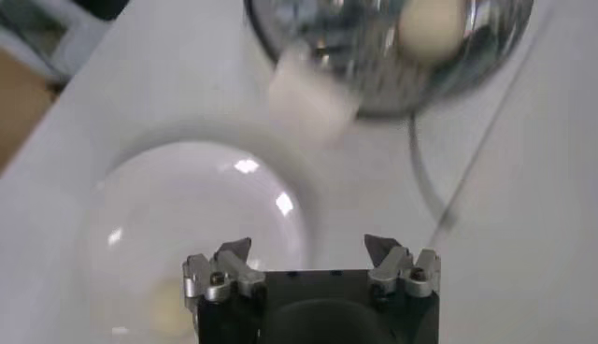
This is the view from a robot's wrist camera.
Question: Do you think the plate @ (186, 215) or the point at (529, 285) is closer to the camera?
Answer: The plate @ (186, 215), it seems.

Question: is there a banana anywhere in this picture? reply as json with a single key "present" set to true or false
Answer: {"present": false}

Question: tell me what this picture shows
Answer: a blurry view from above of a black and silver gripper over a white surface, with a shiny round white dish and a round metal container holding a pale rounded thing.

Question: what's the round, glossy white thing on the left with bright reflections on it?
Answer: a white plate

